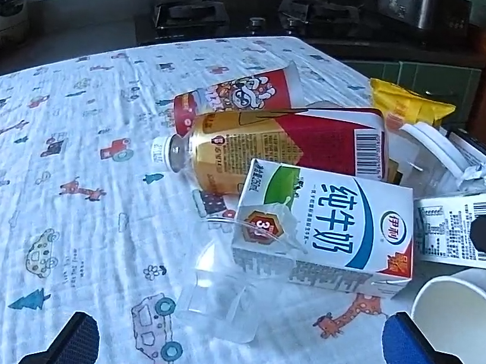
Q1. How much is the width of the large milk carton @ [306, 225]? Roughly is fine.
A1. 7 cm

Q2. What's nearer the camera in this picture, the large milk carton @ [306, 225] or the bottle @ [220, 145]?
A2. the large milk carton

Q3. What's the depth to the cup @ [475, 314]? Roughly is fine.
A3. 16 cm

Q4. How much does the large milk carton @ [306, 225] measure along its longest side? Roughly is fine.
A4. 11 cm

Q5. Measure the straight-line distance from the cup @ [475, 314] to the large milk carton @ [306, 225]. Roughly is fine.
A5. 11 cm

